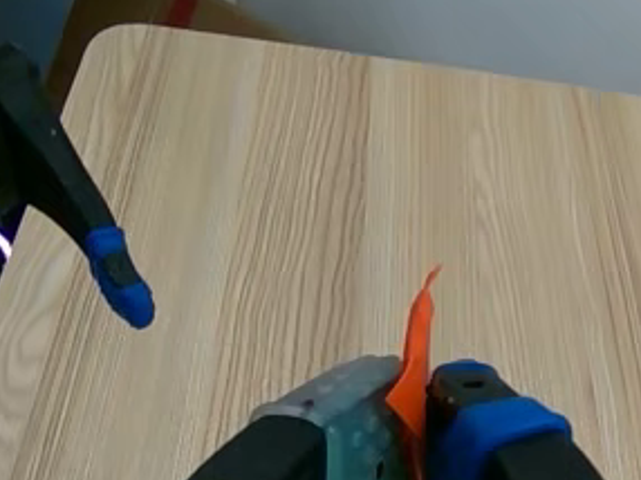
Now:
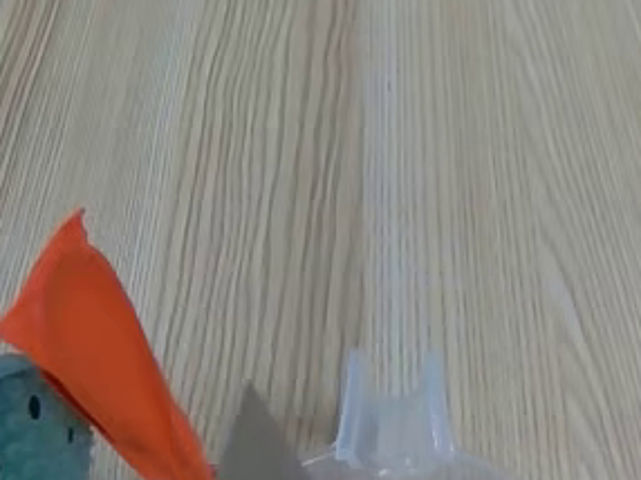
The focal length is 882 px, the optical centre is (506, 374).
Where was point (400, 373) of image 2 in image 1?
out of view
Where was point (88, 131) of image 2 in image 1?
[141, 345]
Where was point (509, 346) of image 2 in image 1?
out of view
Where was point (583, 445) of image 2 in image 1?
out of view
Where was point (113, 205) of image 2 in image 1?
[159, 412]
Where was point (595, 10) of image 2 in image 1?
[551, 254]
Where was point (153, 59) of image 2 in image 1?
[195, 282]
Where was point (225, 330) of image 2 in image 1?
out of view
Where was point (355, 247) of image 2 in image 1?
hidden
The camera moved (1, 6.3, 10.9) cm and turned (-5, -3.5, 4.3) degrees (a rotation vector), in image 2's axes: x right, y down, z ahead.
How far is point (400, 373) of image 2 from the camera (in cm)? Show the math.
Match in image 1: out of view, so can't triangulate
Depth ≈ 34.0 cm
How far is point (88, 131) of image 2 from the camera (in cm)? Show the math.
Match in image 1: (141, 345)
Lens distortion: small
With the camera's turn undone = (141, 345) rotated by (5, 3.5, -4.3) degrees = (197, 294)
Shift in y = 294 - 131 = 163 px
Pixels from centre = 294 - 374 = -80 px
Depth = (focal length * move down - pixels from centre * move ahead) / shift = (882 * 6.3 - (-80) * 10.9) / 163 = (5556.6 - (-872)) / 163 = 6428.6 / 163 = 39.4 cm
